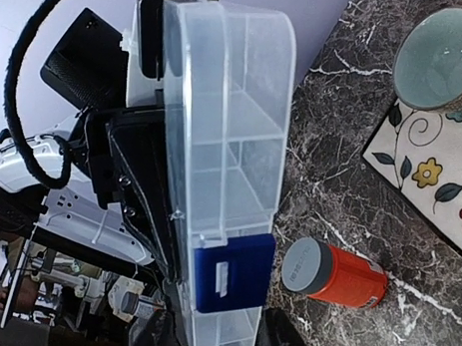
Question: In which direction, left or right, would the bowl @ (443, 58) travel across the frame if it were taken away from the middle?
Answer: right

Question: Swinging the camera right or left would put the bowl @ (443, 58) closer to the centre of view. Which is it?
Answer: right

